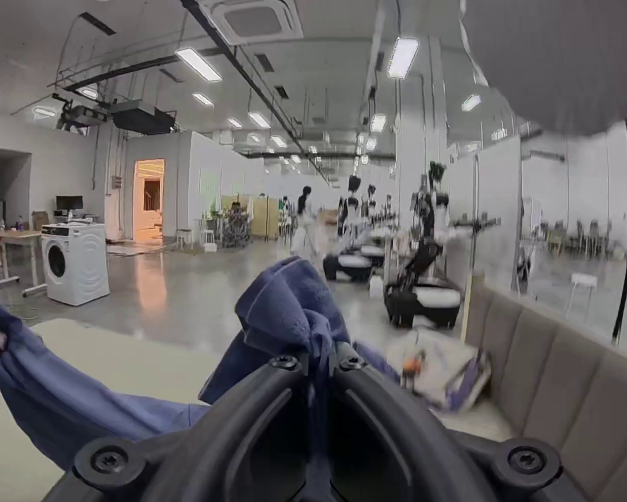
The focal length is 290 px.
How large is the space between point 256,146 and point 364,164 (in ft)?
10.064

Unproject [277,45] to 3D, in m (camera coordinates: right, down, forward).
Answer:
(-0.873, -4.806, 5.611)

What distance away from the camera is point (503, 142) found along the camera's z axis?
2291mm

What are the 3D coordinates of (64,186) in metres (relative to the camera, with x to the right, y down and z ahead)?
(-6.275, -1.465, 5.365)

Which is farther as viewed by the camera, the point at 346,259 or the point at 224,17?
the point at 346,259

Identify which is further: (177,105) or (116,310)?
(177,105)

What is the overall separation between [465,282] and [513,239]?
1282 millimetres

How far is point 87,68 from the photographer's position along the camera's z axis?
480.4cm

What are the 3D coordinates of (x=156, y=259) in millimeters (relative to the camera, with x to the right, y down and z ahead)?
(-3154, 224, 5272)

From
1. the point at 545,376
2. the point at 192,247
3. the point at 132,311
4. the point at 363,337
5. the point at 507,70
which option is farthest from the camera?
the point at 192,247

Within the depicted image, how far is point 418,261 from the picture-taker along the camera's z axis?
253.6cm

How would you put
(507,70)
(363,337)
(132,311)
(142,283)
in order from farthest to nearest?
(142,283) > (132,311) > (363,337) > (507,70)

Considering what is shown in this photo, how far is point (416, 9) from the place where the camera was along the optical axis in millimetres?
4060

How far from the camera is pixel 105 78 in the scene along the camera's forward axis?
13.094 feet

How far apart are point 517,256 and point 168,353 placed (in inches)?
105.71

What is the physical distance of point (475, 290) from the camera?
3.057ft

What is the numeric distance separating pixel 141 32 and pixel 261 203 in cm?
512.9

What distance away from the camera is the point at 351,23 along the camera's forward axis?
4.728 m

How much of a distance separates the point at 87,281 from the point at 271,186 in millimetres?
5437

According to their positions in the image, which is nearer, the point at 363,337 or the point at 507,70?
the point at 507,70

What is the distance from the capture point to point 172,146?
21.396 ft

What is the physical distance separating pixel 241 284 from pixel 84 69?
7.022 m

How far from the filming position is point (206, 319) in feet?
8.815
